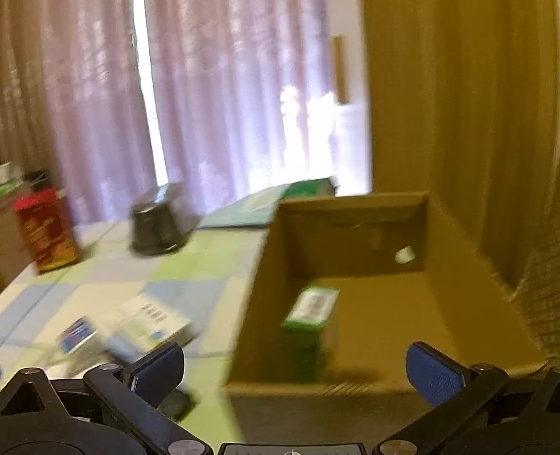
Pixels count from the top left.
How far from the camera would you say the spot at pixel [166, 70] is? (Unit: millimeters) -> About 1468 mm
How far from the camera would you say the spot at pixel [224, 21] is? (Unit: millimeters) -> About 1377 mm
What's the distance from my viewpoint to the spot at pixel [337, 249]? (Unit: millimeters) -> About 510 mm
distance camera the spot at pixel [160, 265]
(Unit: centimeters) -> About 62.6 cm
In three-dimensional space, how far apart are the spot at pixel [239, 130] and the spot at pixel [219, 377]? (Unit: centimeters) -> About 135.6 cm
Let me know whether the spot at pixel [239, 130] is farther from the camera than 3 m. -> No
